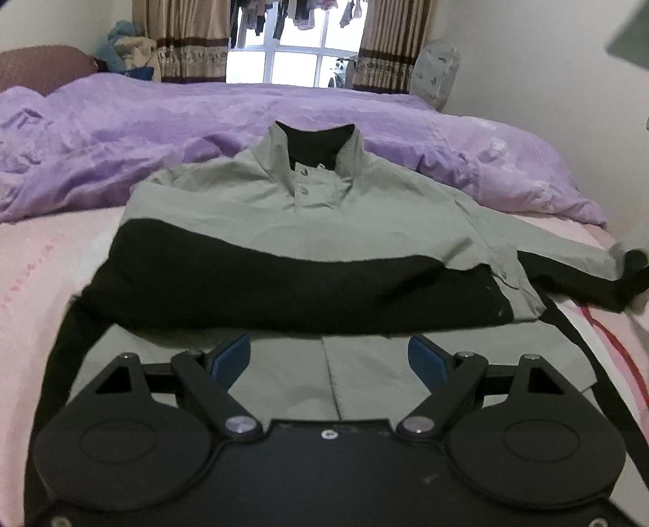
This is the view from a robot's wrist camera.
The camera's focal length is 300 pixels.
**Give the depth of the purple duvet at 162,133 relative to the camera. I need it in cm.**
48.3

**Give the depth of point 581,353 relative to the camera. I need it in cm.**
23.0

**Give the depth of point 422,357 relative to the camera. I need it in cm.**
11.9

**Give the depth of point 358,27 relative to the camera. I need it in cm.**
255.6

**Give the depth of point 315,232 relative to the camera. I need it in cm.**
32.0

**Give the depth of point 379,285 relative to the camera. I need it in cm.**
25.6

